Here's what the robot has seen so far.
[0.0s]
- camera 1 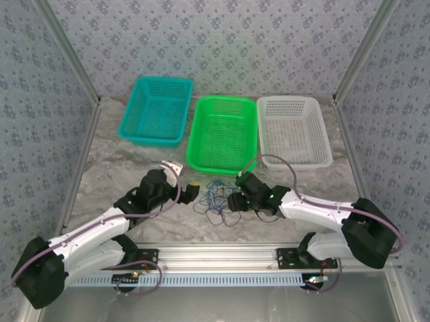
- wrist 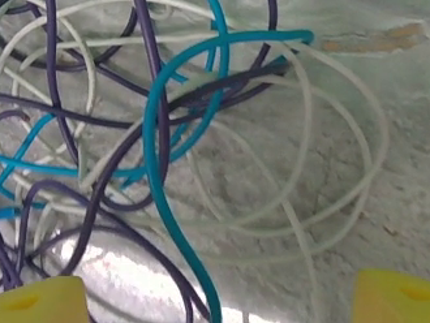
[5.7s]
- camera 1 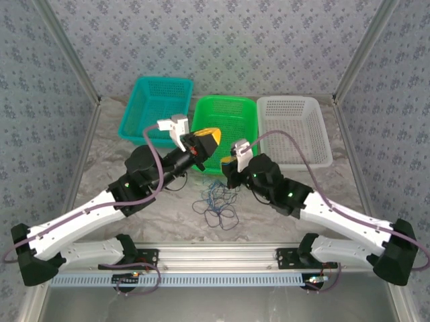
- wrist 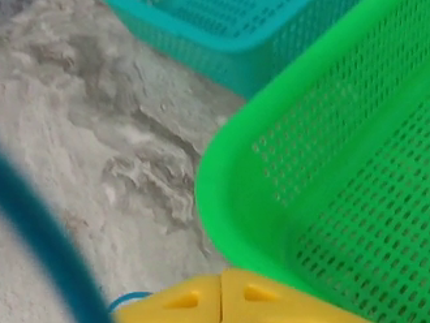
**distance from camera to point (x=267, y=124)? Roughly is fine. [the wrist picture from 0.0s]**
5 inches

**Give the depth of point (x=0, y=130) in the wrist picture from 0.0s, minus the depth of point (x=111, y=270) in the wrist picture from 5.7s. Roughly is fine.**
-9 inches

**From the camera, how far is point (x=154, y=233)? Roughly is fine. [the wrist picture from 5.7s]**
16 inches

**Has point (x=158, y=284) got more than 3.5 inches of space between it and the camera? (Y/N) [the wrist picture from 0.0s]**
Y

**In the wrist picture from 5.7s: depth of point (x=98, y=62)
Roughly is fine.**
22 inches

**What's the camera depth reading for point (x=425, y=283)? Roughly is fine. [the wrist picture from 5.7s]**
13 inches

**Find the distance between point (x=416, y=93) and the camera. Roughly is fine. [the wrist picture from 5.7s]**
17 inches

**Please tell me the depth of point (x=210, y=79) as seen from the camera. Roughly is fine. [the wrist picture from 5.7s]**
19 inches

